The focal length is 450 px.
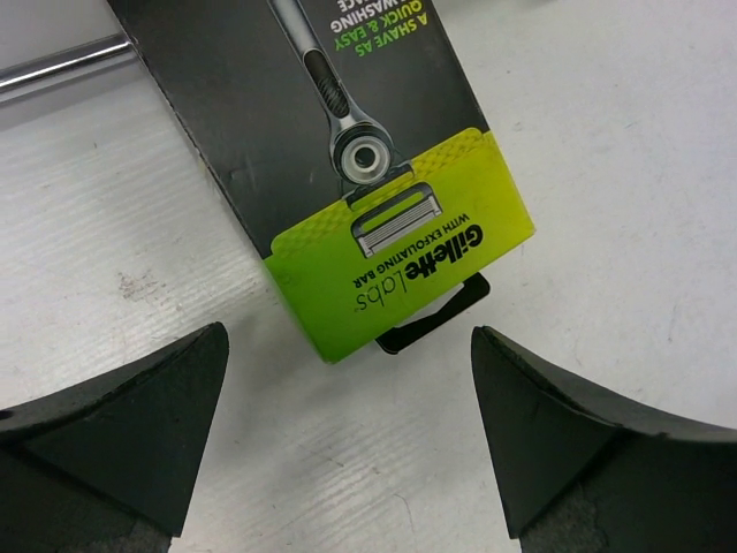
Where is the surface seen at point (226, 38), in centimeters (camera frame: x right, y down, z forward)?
(-4.4, -7.7, 14.1)

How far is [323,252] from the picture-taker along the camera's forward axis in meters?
0.155

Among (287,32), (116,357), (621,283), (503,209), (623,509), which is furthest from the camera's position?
(621,283)

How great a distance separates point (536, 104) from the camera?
241mm

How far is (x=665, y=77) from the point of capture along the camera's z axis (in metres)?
0.259

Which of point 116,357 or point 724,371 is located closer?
point 116,357

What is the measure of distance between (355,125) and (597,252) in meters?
0.159

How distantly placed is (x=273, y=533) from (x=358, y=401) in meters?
0.069

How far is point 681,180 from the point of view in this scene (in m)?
0.256

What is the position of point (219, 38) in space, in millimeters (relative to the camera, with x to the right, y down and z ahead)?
(-46, -76, 141)

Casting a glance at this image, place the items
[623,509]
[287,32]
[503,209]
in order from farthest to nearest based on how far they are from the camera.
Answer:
[503,209], [287,32], [623,509]

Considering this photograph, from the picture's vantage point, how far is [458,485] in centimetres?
21.8

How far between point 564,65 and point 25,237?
0.913 ft

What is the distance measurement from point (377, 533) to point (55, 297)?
17.7 centimetres

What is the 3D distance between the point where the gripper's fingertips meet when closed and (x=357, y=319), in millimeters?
11

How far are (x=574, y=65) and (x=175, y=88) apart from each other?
213mm

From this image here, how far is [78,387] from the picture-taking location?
0.298ft

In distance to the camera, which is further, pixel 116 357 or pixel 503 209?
pixel 116 357

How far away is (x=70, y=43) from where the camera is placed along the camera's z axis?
19.7 centimetres

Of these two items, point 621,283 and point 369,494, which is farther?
point 621,283

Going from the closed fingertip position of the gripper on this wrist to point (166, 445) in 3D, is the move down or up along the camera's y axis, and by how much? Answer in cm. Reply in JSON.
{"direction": "down", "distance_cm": 2.1}

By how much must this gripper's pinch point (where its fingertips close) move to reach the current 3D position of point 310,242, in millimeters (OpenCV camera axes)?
(-14, -30, 4)

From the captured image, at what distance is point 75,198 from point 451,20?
0.203m

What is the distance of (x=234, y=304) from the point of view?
204mm

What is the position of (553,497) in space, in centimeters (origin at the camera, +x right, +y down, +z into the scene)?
(3.6, 4.2, 8.7)

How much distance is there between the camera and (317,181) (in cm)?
15.3

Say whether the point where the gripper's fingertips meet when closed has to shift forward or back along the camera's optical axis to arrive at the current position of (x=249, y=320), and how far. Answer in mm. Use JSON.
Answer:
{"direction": "forward", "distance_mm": 55}
